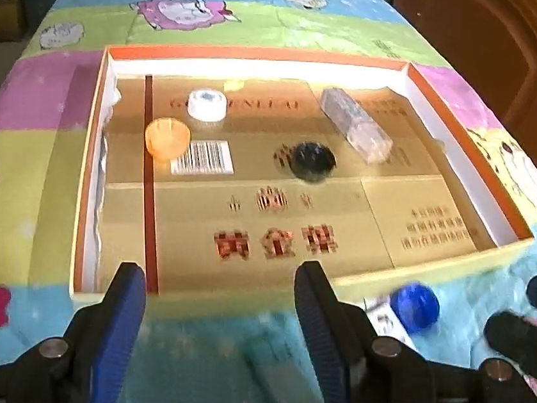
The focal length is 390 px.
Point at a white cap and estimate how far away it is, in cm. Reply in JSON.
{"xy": [207, 104], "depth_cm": 29.7}
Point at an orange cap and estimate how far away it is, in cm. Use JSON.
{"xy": [166, 138], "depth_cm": 26.3}
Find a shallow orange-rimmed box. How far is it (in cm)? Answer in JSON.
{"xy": [259, 55], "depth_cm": 34.2}
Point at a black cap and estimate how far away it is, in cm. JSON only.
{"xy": [312, 161], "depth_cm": 26.5}
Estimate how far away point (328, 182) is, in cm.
27.0
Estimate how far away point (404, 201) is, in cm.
26.7
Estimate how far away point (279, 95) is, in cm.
34.3
